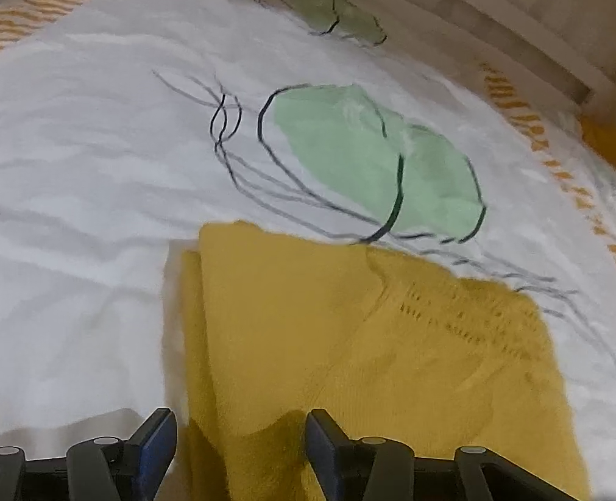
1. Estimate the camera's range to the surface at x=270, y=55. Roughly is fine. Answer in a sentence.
The depth is 21 inches.
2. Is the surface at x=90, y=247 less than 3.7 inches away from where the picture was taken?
no
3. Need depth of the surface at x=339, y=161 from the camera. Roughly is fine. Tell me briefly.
15 inches, roughly.
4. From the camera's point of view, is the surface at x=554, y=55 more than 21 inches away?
yes
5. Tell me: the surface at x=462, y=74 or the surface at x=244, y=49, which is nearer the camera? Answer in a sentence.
The closer one is the surface at x=244, y=49.
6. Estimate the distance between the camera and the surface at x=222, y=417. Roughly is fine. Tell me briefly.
Depth: 6 inches.
